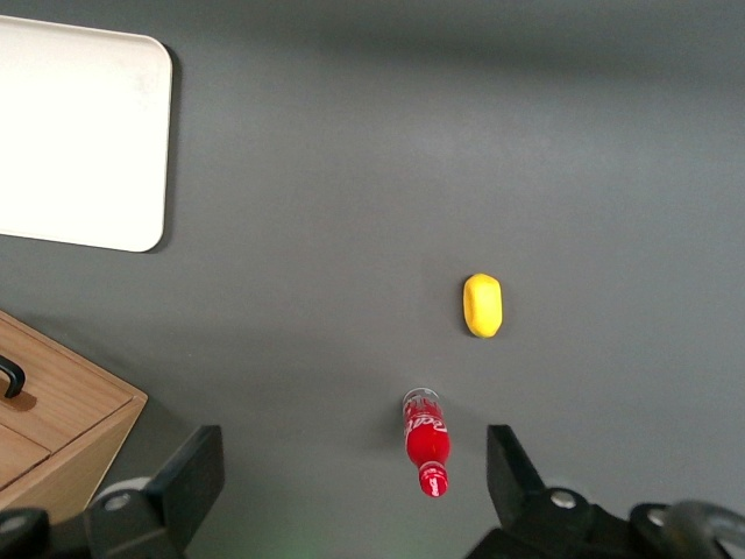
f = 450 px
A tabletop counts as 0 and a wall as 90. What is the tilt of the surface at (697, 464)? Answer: 0°
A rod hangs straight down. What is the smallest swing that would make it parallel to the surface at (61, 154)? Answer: 90°
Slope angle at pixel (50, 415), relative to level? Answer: 88°
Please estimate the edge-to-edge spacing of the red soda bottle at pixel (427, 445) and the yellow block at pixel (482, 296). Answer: 9.7 cm
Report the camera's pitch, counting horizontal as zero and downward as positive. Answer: 81°
